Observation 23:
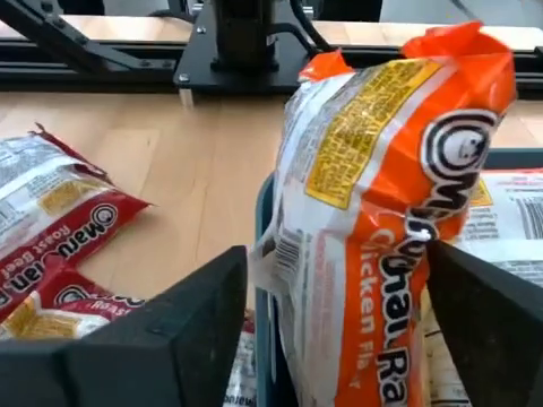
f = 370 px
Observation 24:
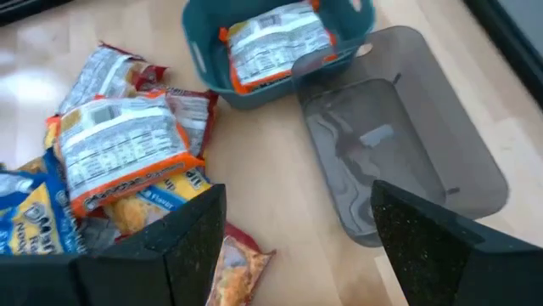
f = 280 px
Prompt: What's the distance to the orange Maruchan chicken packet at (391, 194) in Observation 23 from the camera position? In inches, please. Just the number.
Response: 3.1

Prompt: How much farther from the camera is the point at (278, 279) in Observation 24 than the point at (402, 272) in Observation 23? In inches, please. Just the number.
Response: 8.4

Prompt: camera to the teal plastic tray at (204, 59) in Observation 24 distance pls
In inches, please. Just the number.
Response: 13.3

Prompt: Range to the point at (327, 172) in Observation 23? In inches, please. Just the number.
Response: 3.4

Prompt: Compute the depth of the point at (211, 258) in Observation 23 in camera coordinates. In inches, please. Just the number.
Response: 9.1

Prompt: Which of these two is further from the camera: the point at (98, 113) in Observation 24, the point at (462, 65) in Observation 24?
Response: point at (462, 65) in Observation 24

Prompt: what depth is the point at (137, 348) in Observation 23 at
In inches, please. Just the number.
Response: 1.9

